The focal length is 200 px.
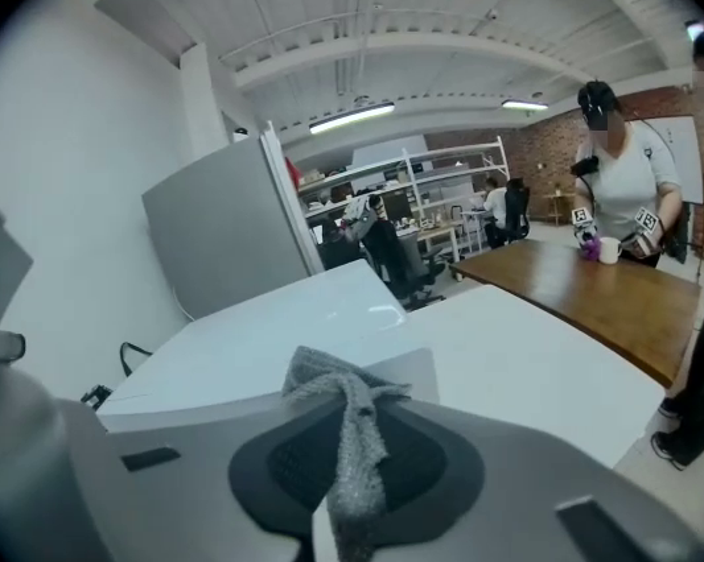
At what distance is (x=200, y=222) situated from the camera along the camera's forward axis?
607mm

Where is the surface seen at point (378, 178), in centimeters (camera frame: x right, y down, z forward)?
(47.6, -191.0, 350.3)

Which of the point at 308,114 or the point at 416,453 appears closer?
the point at 416,453

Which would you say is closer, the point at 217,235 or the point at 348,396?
the point at 348,396

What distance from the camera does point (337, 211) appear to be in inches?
122.42

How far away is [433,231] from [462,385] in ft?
7.490

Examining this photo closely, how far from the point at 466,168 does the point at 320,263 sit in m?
3.870

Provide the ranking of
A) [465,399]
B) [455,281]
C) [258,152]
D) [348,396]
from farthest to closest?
1. [455,281]
2. [258,152]
3. [465,399]
4. [348,396]

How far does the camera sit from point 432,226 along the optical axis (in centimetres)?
245.1

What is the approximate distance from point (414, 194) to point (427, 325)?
10.329ft

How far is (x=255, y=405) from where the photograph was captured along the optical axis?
0.426ft

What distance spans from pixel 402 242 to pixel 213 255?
130.2cm

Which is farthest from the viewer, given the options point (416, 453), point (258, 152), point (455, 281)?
point (455, 281)

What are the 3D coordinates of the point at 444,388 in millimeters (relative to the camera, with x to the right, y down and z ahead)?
(178, 207, 330)

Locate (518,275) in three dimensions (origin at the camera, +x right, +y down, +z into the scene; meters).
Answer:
(0.680, -0.035, 0.672)

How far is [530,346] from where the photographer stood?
0.332 metres

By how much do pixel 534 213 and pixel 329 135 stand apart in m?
4.088

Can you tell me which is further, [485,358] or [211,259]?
[211,259]

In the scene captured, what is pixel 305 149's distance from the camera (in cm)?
284.4

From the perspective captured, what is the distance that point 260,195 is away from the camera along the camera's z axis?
63.4cm

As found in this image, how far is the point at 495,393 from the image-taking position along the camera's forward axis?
27.5 centimetres

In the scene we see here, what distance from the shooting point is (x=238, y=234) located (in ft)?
2.116

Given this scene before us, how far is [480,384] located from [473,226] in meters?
3.473
